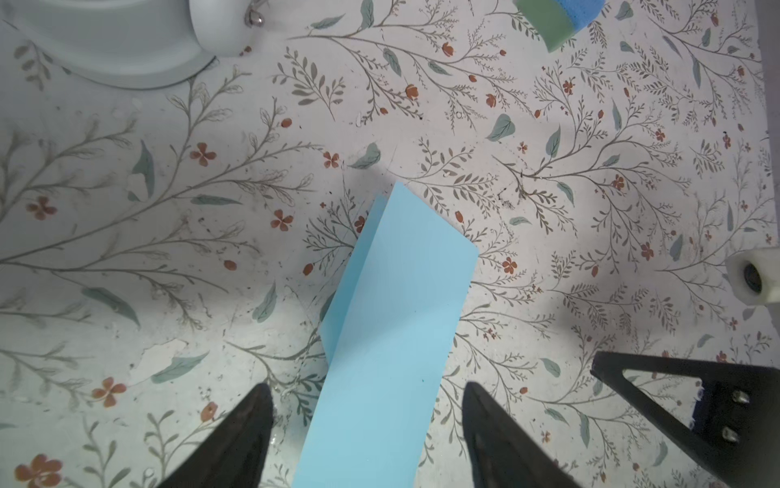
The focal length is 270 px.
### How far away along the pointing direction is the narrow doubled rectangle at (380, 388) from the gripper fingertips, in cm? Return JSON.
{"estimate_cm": 4.1}

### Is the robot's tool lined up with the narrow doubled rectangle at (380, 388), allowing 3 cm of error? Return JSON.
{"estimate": false}

